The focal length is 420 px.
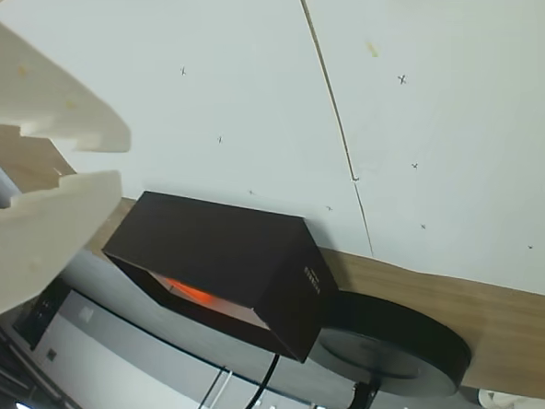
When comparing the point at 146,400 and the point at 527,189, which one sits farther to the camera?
the point at 146,400

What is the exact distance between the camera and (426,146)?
0.515 feet

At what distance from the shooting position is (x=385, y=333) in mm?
268

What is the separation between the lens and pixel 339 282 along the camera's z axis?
0.952ft

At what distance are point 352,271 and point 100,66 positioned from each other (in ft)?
0.66

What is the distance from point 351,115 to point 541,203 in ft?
0.30

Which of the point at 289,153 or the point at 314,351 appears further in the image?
the point at 314,351

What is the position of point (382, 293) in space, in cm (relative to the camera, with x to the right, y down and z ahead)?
(7.5, 6.1, 27.4)

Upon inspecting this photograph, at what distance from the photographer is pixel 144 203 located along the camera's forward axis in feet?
1.02

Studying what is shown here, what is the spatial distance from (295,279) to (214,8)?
15.7 centimetres

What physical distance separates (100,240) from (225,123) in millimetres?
428

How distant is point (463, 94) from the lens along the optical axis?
0.13 m

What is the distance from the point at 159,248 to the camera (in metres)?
0.27

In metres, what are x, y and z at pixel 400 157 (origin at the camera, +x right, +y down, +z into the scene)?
(0.054, -0.019, 0.169)

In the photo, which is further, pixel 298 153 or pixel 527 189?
pixel 298 153

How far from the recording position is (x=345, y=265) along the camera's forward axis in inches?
10.46

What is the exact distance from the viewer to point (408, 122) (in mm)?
152

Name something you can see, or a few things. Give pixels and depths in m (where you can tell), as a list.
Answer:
- orange square [192, 292]
- box [223, 251]: 0.251 m
